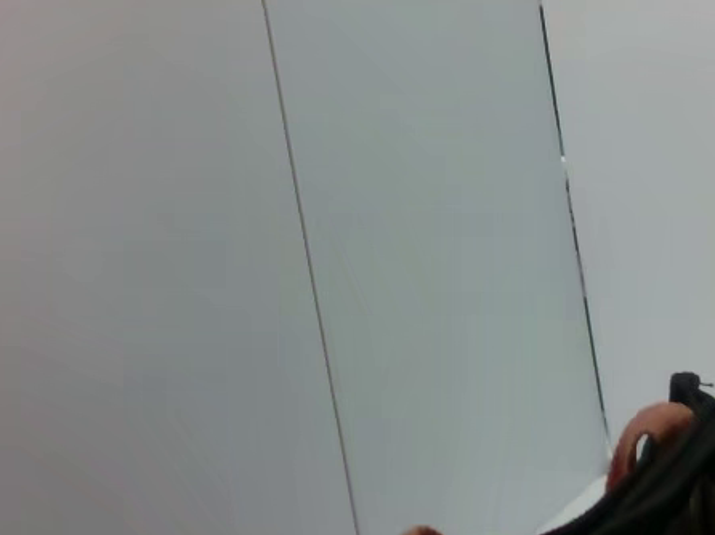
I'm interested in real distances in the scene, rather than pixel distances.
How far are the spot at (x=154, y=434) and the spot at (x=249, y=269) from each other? Somewhere around 110 millimeters.
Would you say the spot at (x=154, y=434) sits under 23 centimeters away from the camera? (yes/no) No
